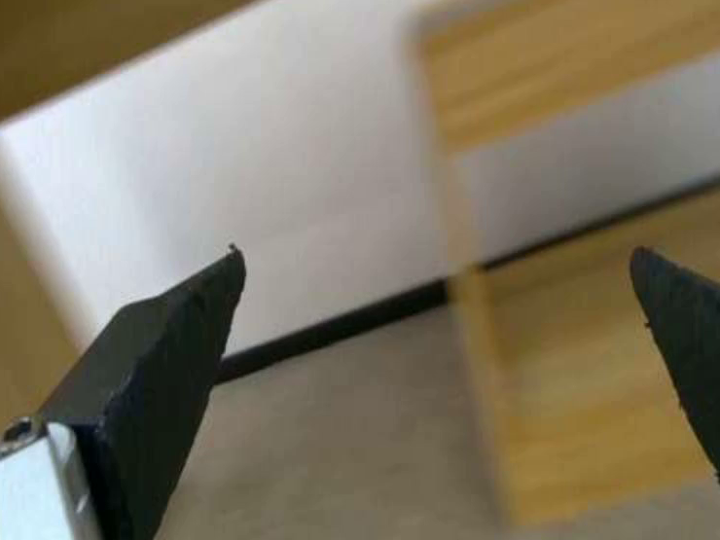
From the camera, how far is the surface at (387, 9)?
82.1 cm.
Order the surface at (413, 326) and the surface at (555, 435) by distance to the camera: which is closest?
The surface at (555, 435).
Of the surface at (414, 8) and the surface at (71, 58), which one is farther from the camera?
The surface at (414, 8).
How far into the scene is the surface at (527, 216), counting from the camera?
91.0 cm.
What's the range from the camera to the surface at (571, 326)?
66.7 cm.
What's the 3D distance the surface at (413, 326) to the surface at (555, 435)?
48.7 cm.
